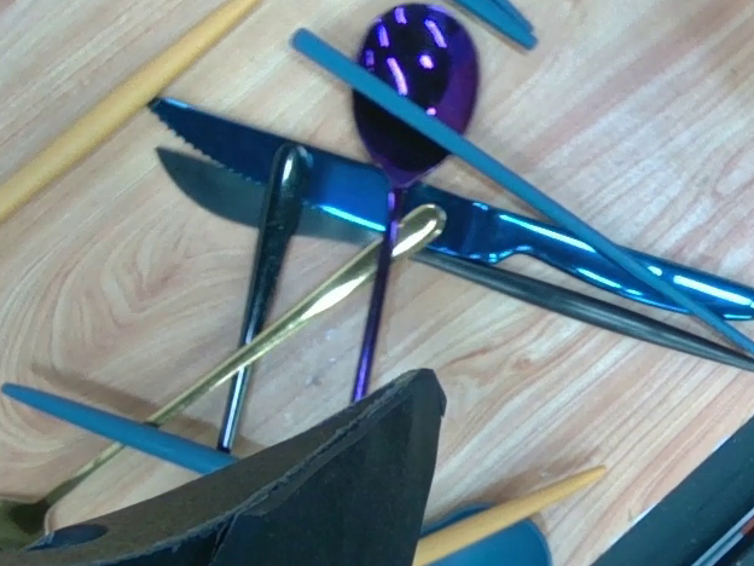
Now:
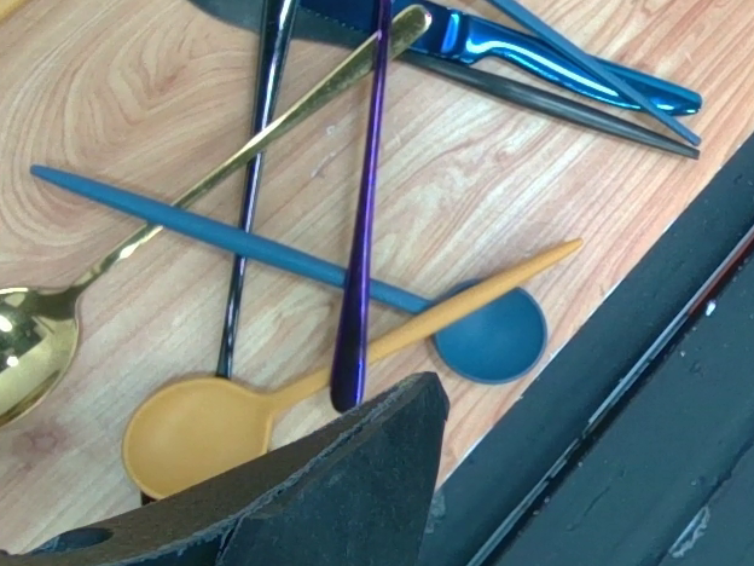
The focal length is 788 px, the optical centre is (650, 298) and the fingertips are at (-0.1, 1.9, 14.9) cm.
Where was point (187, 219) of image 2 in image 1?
[155, 439]
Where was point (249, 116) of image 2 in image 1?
[243, 320]
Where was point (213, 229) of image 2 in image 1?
[181, 449]
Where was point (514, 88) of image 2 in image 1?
[541, 290]
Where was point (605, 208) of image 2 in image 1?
[643, 424]
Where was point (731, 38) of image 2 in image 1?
out of view
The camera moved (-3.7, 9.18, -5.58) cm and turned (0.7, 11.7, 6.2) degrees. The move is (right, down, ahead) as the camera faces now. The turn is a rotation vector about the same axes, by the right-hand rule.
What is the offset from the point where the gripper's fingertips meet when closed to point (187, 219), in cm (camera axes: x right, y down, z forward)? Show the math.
Same point in image 1: (155, 439)
Lens distortion: small
With the camera's turn undone = (155, 439) rotated by (-0.7, -11.7, -6.2) degrees = (-85, 546)
Disparity in y = 546 - 219 = 327 px
Pixels from centre = 546 - 298 = 248 px
Depth = (focal length * move down - pixels from centre * move ahead) / disparity = (788 * 9.18 - 248 * (-5.58)) / 327 = (7233.84 - (-1383.84)) / 327 = 8617.68 / 327 = 26.4 cm
Right of the camera ≈ -15.7 cm
Down from the camera ≈ -2.7 cm
From the fingertips = (right, down, depth) - fingertips = (-15.7, -2.7, 26.4) - (-0.1, 1.9, 14.9) = (-15.6, -4.6, 11.5) cm
Between the fingers? no
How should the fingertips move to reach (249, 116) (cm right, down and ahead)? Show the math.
Same point in image 1: (243, 320)
Lens distortion: small
With the camera's turn undone = (243, 320) rotated by (-0.7, -11.7, -6.2) degrees = (18, 393)
Disparity in y = 393 - 116 = 277 px
Pixels from centre = 393 - 298 = 95 px
Depth = (focal length * move down - pixels from centre * move ahead) / disparity = (788 * 9.18 - 95 * (-5.58)) / 277 = (7233.84 - (-530.1)) / 277 = 7763.94 / 277 = 28.0 cm
Right of the camera ≈ -14.4 cm
Down from the camera ≈ -6.5 cm
From the fingertips = (right, down, depth) - fingertips = (-14.4, -6.5, 28.0) - (-0.1, 1.9, 14.9) = (-14.3, -8.4, 13.1) cm
Between the fingers? no
